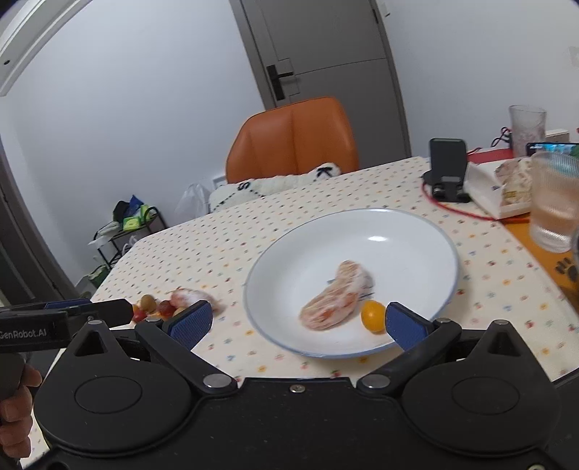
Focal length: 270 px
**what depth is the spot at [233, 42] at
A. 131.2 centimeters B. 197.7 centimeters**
A

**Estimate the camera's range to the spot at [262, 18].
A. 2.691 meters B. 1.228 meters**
B

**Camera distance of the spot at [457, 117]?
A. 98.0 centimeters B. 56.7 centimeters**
A

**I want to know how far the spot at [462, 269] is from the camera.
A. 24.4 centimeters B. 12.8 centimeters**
A

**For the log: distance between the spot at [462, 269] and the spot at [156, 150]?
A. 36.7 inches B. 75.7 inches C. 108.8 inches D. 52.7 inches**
B

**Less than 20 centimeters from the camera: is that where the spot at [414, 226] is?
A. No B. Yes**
A

